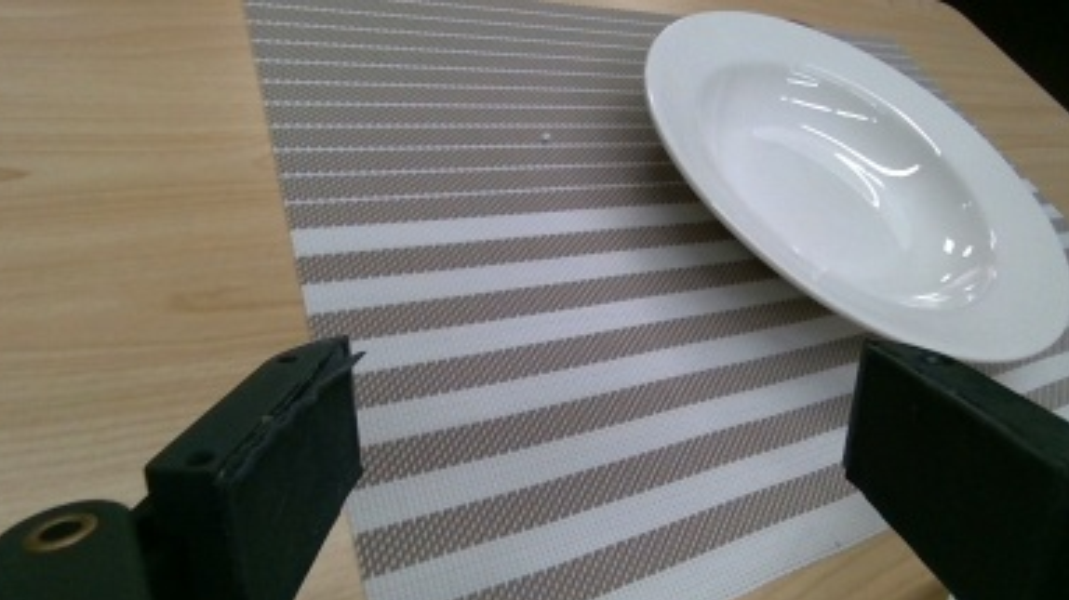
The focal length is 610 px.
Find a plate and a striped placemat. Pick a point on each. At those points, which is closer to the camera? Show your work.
Plate: at (852, 180), depth: about 31.6 cm
Striped placemat: at (604, 383), depth: about 20.2 cm
Comparison: 20.2 < 31.6
Closer to the camera: striped placemat
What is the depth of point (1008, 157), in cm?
41.0
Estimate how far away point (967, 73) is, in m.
0.47
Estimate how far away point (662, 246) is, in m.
0.25
